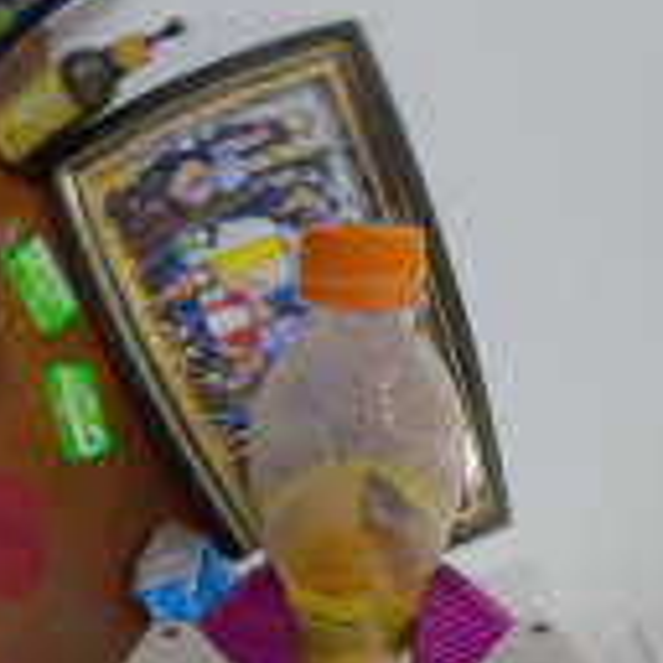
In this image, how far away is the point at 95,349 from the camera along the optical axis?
1.367ft

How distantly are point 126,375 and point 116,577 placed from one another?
0.202 meters

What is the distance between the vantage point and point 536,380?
523 mm

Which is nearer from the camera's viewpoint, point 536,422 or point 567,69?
point 567,69

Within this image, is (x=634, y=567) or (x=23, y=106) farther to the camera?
(x=634, y=567)

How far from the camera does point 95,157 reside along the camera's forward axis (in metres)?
0.382

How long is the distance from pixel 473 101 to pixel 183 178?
1.045 ft

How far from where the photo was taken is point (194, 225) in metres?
0.415

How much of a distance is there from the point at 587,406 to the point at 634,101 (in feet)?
1.394

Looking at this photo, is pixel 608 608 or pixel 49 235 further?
pixel 608 608

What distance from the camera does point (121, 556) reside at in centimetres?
33.3

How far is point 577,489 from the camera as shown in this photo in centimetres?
56.8

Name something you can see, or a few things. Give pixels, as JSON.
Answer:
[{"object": "orange cap", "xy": [359, 271]}, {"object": "clear plastic bottle", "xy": [354, 453]}]

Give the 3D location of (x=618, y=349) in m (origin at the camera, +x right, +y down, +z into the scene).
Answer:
(0.378, 0.015, 0.512)

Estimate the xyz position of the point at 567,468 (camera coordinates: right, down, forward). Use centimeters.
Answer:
(33.4, 18.8, 55.8)

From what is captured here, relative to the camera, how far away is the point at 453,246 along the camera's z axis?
48.2 centimetres

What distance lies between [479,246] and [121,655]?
536 mm

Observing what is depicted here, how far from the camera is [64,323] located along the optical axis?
353mm
